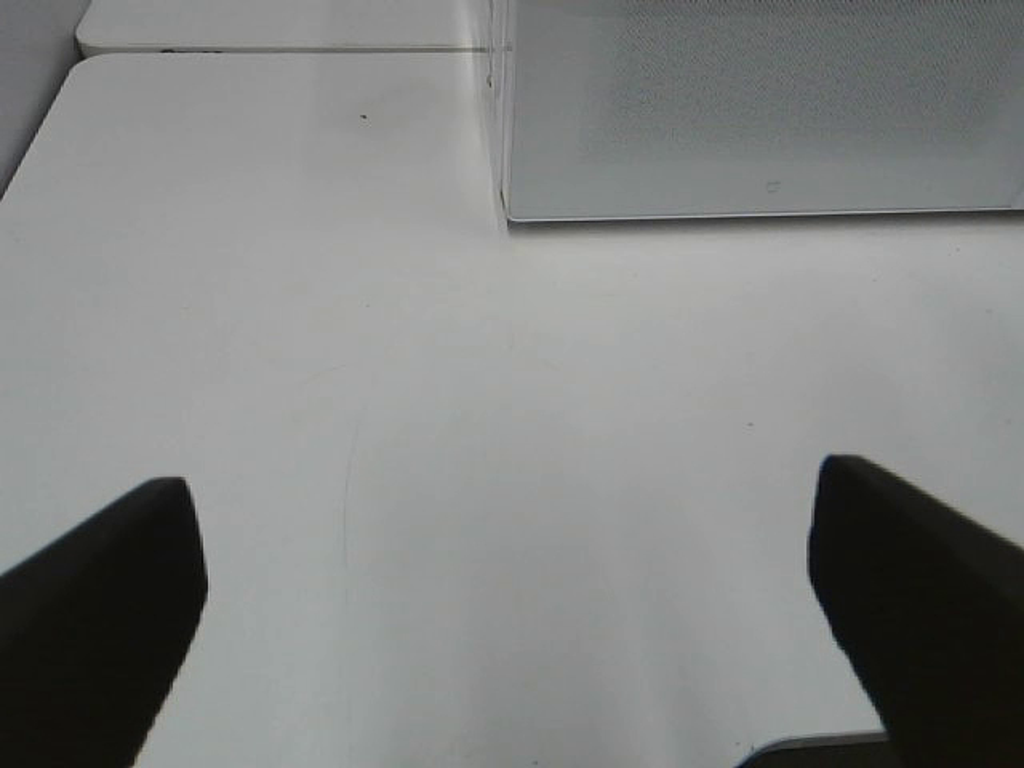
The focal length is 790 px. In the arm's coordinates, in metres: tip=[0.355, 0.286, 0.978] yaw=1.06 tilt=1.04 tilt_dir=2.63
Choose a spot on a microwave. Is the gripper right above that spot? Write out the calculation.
Microwave: at (634, 108)
Going straight down, the gripper lands: below the picture
Error right in the picture ≈ 0.080 m
Error up in the picture ≈ 0.359 m
Picture right, in the arm's axes = (cos(yaw), sin(yaw)) = (cos(1.06), sin(1.06)) = (0.489, 0.872)
Picture up, in the arm's axes = (-sin(yaw), cos(yaw)) = (-0.872, 0.489)
Move = error right × picture right + error up × picture up = 0.080 × (0.489, 0.872) + 0.359 × (-0.872, 0.489) = (-0.274, 0.245) m
Target = tip + move = (0.355, 0.286) + (-0.274, 0.245) = (0.081, 0.531) m
Distance to move = √((-0.274)² + 0.245²) = 0.368 m
Lined up (within 0.02 m)? 0.368 ≥ 0.02, so no
